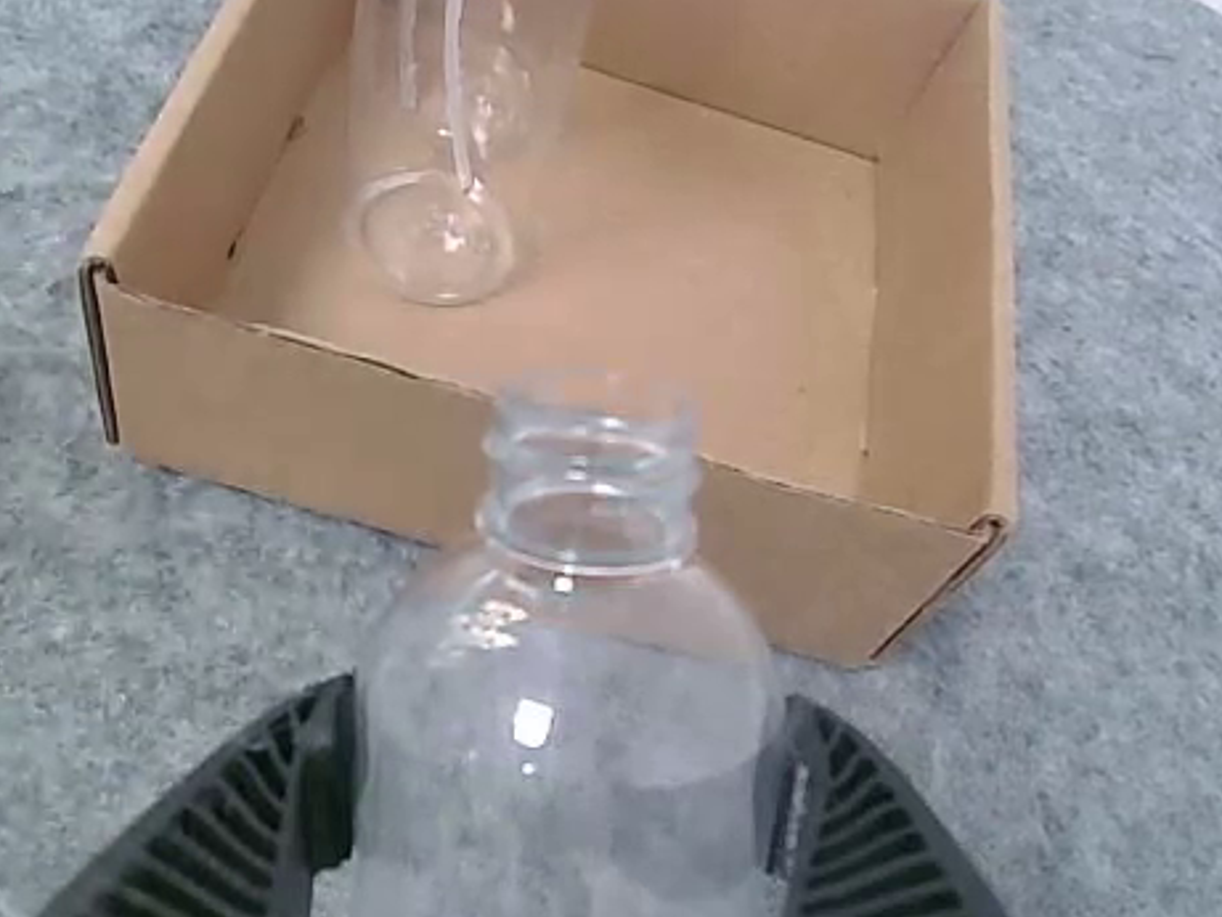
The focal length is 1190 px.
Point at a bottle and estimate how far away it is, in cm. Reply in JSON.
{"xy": [571, 703], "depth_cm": 12.0}
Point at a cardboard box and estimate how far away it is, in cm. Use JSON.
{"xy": [777, 202], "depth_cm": 30.7}
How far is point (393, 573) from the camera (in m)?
0.230
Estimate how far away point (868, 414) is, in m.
0.274
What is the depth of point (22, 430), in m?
0.229
